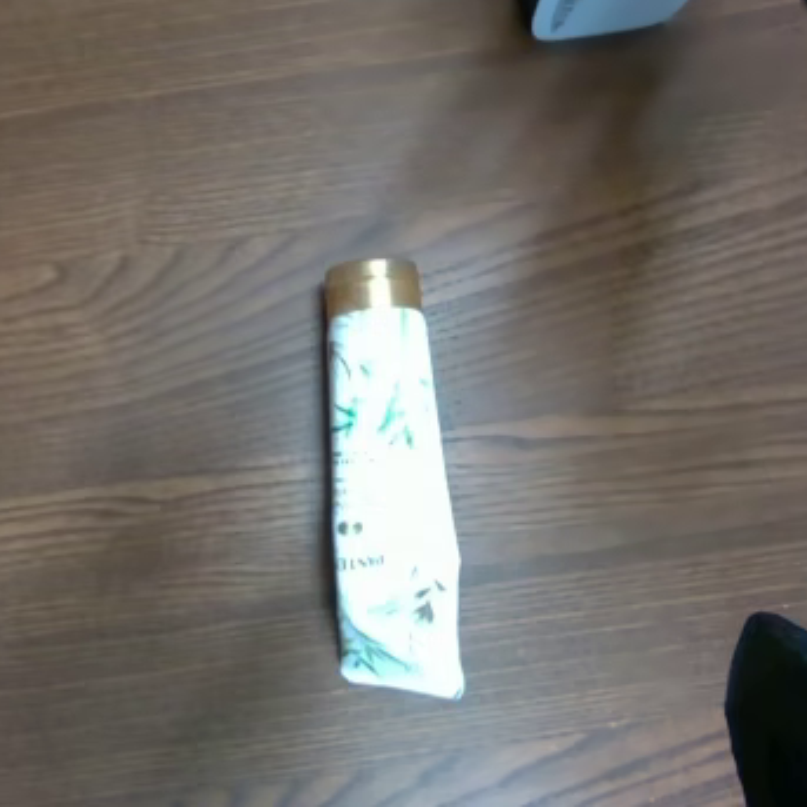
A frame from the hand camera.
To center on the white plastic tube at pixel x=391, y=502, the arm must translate right.
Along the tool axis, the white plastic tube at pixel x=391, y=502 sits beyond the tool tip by 22.5 cm.
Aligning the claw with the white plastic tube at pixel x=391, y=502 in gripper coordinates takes 3.6 cm right and 13.3 cm down.
